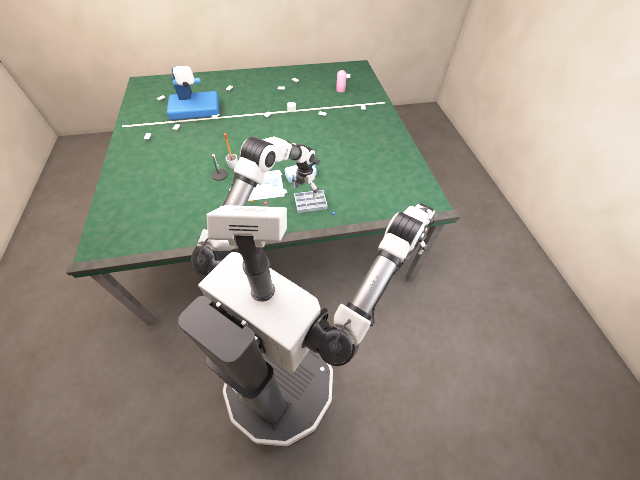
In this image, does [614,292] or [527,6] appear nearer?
[614,292]

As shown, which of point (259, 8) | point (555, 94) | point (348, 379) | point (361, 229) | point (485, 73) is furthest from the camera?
point (485, 73)

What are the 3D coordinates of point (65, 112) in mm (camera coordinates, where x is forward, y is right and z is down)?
(2952, -2382, -1193)

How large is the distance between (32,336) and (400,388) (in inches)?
90.13

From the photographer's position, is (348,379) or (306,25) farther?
(306,25)

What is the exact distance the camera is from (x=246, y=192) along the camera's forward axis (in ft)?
3.316

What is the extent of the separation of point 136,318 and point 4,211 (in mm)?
1425

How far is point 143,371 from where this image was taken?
6.130ft

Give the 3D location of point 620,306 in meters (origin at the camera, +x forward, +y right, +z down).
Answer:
(1.933, 1.842, 0.408)

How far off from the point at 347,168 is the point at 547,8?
179.7 cm

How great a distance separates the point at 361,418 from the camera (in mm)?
1750

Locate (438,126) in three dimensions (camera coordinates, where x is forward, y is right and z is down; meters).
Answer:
(3.347, 1.258, -1.205)

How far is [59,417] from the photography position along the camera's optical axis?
172.3 centimetres

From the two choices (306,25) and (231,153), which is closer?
(231,153)

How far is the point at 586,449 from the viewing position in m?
1.687

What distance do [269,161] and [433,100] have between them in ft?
10.709

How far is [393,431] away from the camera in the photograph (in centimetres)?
171.7

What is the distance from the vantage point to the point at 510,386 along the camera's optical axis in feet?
6.109

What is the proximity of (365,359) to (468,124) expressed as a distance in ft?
8.245

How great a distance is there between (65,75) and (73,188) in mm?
971

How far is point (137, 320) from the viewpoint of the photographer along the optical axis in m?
2.048

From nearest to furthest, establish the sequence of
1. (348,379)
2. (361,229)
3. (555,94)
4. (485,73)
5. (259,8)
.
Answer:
(361,229) → (348,379) → (555,94) → (259,8) → (485,73)

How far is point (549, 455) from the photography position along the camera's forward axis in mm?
1668
